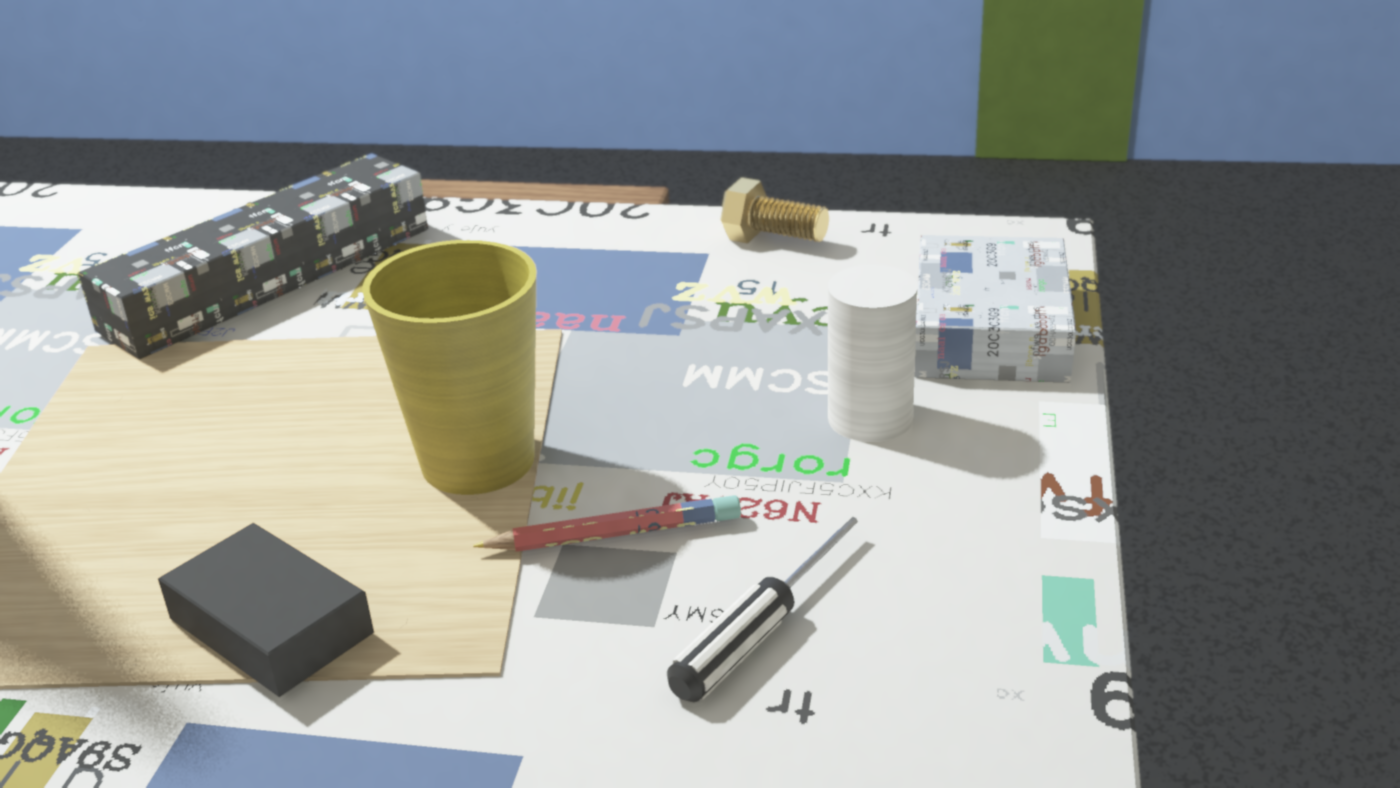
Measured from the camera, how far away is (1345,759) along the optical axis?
162.5cm

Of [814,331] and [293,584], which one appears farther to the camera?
[814,331]

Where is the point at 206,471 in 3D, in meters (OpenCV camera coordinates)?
(-0.226, 0.035, 0.696)

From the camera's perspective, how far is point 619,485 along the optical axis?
0.68 m

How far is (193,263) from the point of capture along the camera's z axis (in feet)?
2.60

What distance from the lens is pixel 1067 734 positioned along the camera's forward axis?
21.08 inches

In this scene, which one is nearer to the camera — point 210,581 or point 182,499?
point 210,581

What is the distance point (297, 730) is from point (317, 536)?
114 mm

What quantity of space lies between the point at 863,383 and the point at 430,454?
19.3cm

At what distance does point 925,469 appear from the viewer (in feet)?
2.21

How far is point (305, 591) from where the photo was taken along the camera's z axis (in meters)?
0.58

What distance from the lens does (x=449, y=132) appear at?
10.292ft

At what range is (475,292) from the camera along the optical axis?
0.68 meters

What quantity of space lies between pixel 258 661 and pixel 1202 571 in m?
1.55

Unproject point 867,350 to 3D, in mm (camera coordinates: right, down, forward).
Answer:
(73, -19, 668)

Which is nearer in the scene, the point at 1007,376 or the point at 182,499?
the point at 182,499

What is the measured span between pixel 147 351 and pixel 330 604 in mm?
273
